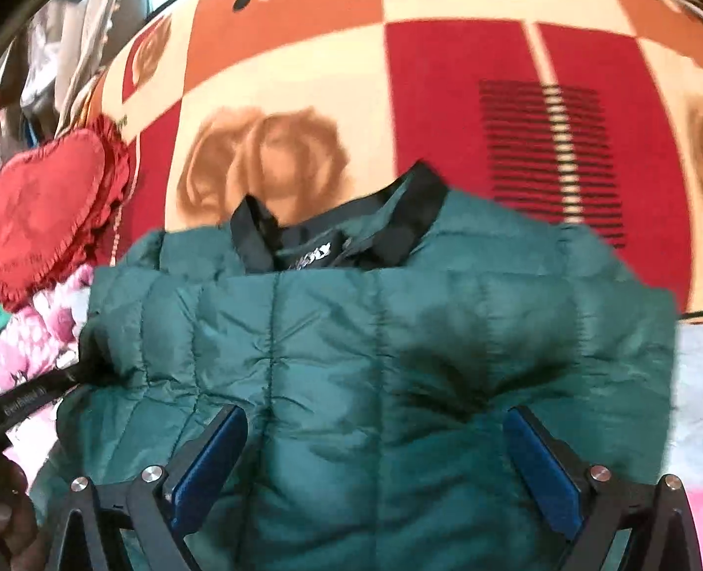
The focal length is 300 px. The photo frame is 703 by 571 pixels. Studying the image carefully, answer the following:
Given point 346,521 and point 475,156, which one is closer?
point 346,521

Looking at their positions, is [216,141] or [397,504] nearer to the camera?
[397,504]

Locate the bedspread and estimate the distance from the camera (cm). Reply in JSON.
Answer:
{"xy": [467, 70], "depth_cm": 18.8}

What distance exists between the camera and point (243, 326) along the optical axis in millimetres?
133

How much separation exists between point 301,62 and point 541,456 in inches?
12.80

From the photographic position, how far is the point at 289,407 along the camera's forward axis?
0.115 m

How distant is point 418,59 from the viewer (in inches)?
7.81

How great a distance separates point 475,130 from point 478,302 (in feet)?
0.491

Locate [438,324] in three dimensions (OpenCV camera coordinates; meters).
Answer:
(0.036, 0.016, 0.121)

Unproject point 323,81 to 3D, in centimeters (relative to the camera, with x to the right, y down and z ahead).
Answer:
(-2.7, -18.1, 22.5)

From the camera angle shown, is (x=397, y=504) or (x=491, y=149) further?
(x=491, y=149)

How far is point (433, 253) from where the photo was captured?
171mm

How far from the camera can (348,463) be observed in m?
0.100

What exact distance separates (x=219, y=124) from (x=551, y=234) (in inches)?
12.29

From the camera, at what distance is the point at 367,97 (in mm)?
217

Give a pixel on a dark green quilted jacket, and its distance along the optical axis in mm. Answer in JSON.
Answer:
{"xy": [369, 326], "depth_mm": 124}

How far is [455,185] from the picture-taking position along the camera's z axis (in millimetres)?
206

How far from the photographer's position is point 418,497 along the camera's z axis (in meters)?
0.089

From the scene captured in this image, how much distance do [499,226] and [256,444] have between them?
0.570 ft
